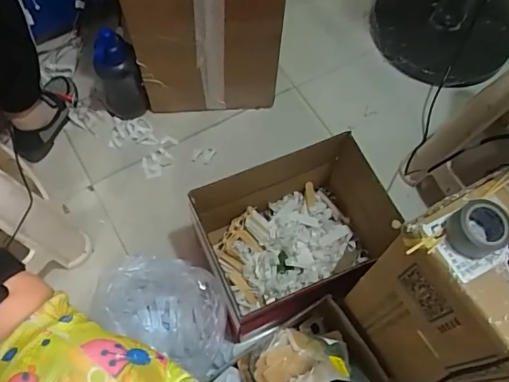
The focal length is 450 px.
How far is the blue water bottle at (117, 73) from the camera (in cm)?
111.0
